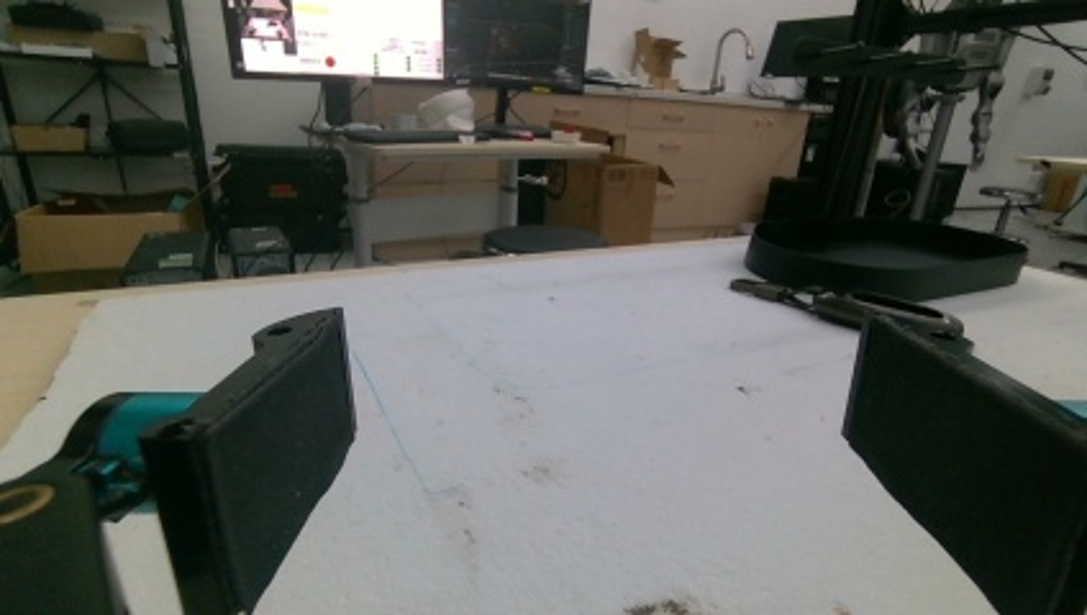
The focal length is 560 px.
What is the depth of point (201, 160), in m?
2.513
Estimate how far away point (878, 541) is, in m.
0.193
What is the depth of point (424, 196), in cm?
208.5
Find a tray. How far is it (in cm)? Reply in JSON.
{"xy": [967, 265], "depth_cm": 44.8}
